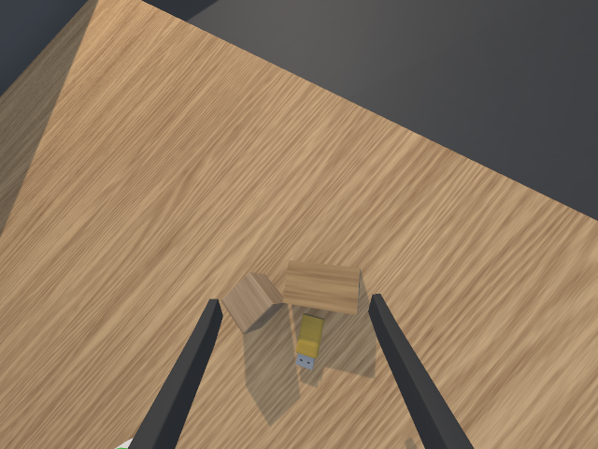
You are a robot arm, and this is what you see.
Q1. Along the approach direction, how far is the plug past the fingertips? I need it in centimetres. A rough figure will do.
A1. About 1 centimetre

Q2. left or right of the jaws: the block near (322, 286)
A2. Right

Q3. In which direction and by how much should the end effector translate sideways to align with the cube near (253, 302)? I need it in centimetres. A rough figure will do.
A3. Left: 3 centimetres

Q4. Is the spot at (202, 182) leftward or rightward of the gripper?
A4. Left

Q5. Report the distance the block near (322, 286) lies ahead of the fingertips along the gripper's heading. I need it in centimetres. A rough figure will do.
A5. About 3 centimetres

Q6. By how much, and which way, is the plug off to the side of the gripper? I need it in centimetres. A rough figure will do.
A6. Right: 1 centimetre

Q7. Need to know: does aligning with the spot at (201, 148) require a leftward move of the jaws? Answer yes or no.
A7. Yes

